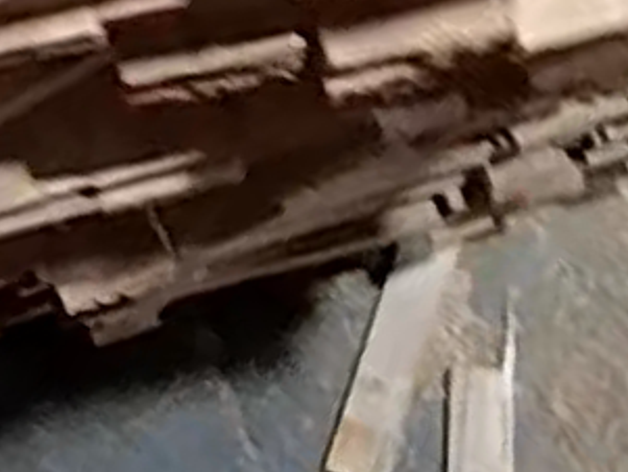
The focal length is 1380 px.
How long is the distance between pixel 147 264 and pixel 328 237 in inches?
21.07

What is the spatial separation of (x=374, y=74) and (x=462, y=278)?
0.98 meters

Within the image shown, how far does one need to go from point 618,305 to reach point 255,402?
1.280 ft

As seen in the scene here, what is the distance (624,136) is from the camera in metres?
1.25

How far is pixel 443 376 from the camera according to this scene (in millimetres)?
1403

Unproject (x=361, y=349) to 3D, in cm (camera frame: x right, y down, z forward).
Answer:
(4.8, 11.5, 140.5)

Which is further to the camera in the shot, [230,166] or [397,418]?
[397,418]

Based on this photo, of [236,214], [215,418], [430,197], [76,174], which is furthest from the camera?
[215,418]

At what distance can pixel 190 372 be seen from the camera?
1385 millimetres

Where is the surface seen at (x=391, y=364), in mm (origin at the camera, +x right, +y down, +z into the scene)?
(77, 129, 1400)

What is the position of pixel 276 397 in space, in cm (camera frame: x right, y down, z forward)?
(-3.8, 16.2, 138.8)

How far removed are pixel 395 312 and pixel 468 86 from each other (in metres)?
0.85

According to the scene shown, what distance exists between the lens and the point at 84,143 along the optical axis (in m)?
0.55

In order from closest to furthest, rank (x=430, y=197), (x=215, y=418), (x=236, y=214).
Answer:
(x=236, y=214) < (x=430, y=197) < (x=215, y=418)

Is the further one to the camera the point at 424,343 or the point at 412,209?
the point at 424,343

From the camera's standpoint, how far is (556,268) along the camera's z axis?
146.2cm

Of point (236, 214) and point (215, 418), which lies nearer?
point (236, 214)

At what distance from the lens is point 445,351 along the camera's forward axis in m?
1.41

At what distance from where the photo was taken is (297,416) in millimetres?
1382

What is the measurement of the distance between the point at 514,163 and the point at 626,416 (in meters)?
0.36

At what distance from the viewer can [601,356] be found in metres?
1.44

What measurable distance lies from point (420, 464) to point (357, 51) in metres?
0.95

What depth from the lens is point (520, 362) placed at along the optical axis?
1423 mm
